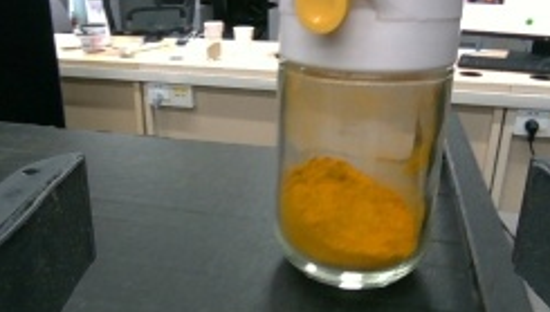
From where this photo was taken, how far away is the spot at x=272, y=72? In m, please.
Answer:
1.53 m from the camera.
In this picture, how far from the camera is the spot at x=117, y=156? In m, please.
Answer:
0.34 m.
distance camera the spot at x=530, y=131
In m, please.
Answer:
1.39 m, roughly.
